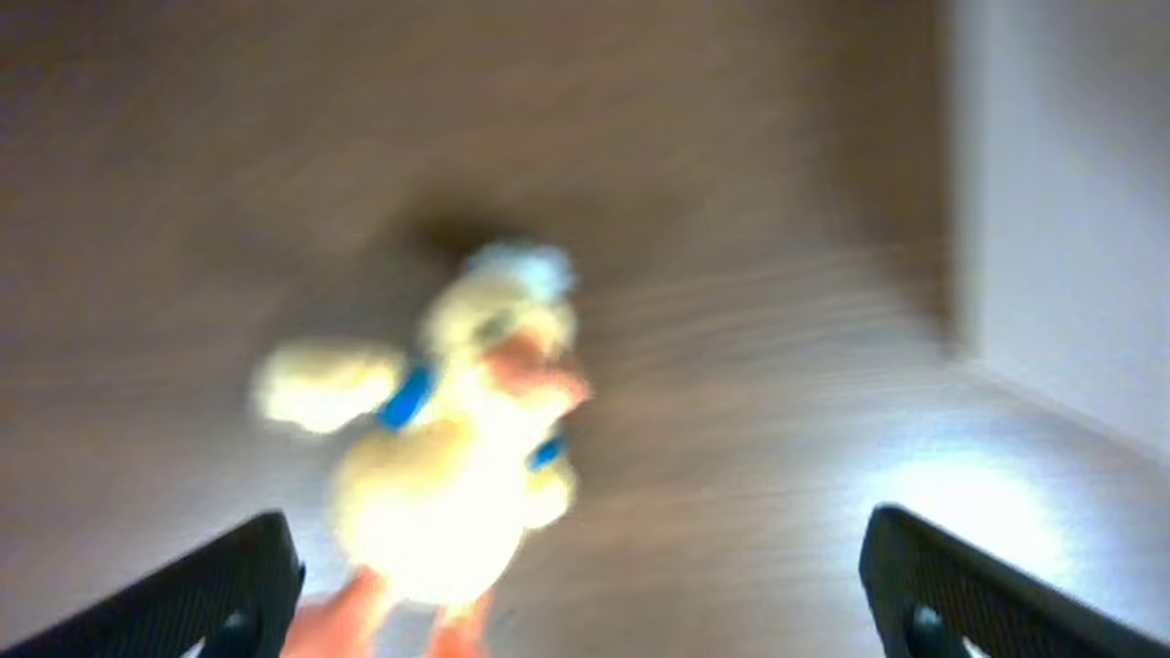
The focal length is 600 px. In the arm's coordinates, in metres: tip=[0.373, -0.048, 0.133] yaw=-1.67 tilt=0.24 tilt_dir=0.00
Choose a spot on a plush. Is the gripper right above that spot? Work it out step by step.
Plush: pixel (457, 477)
Spot straight below the gripper: (594, 334)
Gap right in the image: about -0.043 m
Gap up in the image: about -0.033 m
Image right, in the arm's axes = (cos(yaw), sin(yaw)) = (cos(-1.67), sin(-1.67)) = (-0.099, -0.995)
Image up, in the arm's axes = (-sin(yaw), cos(yaw)) = (0.995, -0.099)
Move = gap right * image right + gap up * image up = -0.043 * (-0.099, -0.995) + (-0.033) * (0.995, -0.099) = (-0.029, 0.046) m
Target = tip + move = (0.373, -0.048) + (-0.029, 0.046) = (0.344, -0.002) m
Distance to move = sqrt((-0.029)^2 + 0.046^2) = 0.054 m
Lined up (within 0.02 m)? 0.054 >= 0.02, so no
